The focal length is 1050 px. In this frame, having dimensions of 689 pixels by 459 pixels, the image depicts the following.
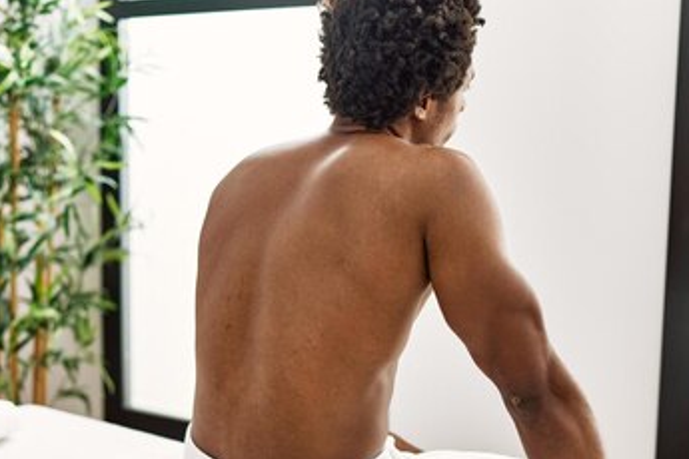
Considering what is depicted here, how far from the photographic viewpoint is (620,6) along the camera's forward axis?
2419 mm

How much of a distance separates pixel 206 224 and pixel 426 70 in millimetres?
401

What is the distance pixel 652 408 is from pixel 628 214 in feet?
1.46

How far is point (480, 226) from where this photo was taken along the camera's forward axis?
1.43m

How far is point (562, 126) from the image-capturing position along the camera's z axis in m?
2.50

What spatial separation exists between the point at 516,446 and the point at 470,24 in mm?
1326

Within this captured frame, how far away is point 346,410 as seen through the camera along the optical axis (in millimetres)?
1453

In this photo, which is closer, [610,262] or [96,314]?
[610,262]

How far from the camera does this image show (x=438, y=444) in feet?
8.89

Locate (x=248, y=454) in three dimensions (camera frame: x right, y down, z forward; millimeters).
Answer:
(-137, 323, 1482)

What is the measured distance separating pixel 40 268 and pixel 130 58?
2.57ft

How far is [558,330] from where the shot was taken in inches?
99.5

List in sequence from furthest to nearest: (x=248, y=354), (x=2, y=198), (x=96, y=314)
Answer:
(x=96, y=314) → (x=2, y=198) → (x=248, y=354)

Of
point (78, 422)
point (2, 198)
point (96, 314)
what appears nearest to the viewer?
point (78, 422)

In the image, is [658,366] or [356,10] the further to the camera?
[658,366]

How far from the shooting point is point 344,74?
1567 millimetres

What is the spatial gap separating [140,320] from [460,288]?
2.19 m

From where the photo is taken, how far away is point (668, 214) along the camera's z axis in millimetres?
2398

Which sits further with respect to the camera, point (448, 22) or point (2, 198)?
point (2, 198)

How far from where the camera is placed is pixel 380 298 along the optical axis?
1.44 m

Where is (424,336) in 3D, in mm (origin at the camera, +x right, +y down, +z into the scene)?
(205, 277, 2728)

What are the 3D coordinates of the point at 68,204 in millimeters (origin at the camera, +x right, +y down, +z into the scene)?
(-827, -77, 3096)

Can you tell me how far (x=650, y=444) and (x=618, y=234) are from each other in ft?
1.60
